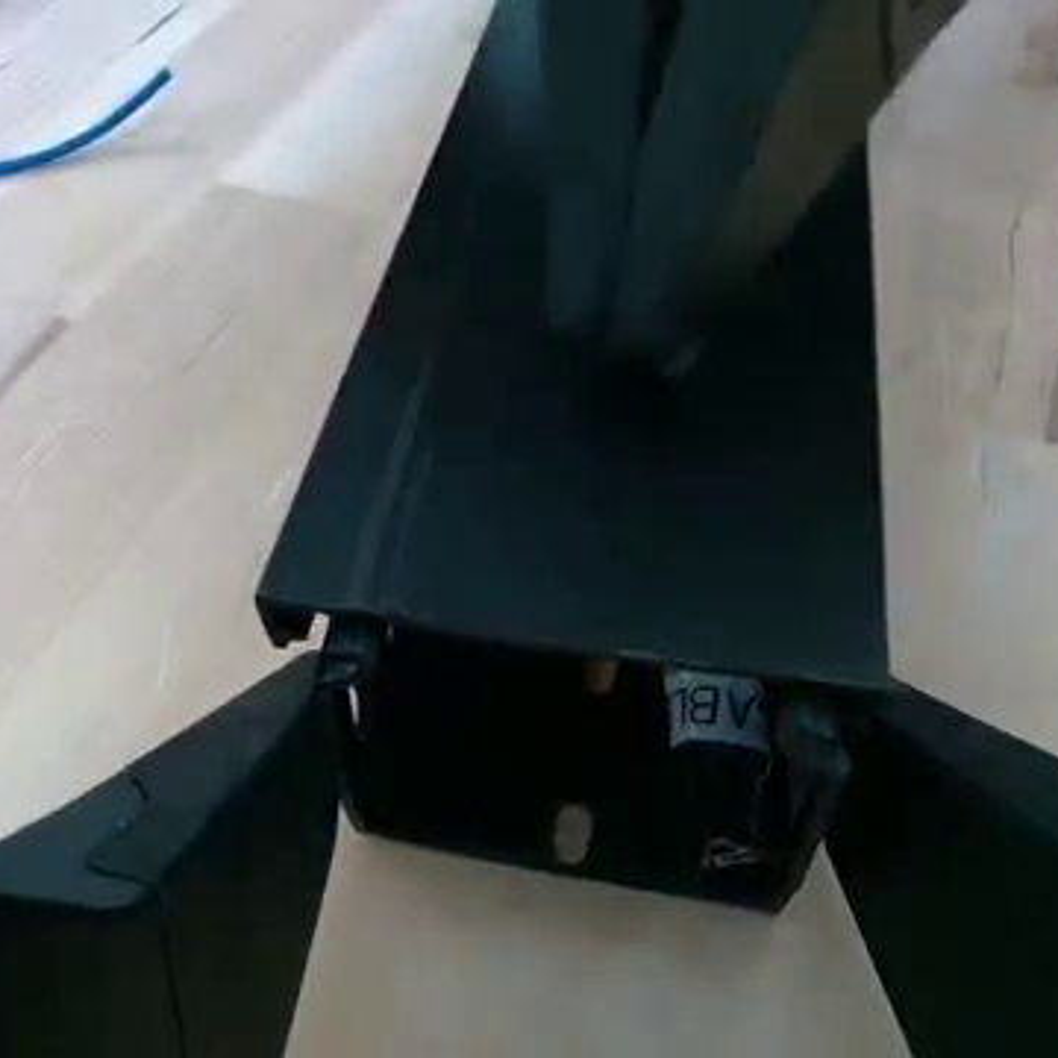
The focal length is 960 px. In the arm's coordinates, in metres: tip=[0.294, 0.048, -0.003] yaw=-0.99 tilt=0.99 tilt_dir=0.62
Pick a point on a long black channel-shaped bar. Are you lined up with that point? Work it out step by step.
Long black channel-shaped bar: at (609, 504)
Where the gripper would land if lowered vertically: (583, 703)
Gap right in the picture ~ 0.004 m
Gap up in the picture ~ 0.007 m
Picture right, in the arm's axes = (cos(yaw), sin(yaw)) = (cos(-0.99), sin(-0.99)) = (0.549, -0.836)
Picture up, in the arm's axes = (-sin(yaw), cos(yaw)) = (0.836, 0.549)
Move = gap right * picture right + gap up * picture up = 0.004 * (0.549, -0.836) + 0.007 * (0.836, 0.549) = (0.008, 0.000) m
New position = tip + move = (0.294, 0.048) + (0.008, 0.000) = (0.302, 0.048) m
Distance to move = sqrt(0.008**2 + 0.000**2) = 0.008 m
Lined up (within 0.02 m)? 0.008 < 0.02, so yes
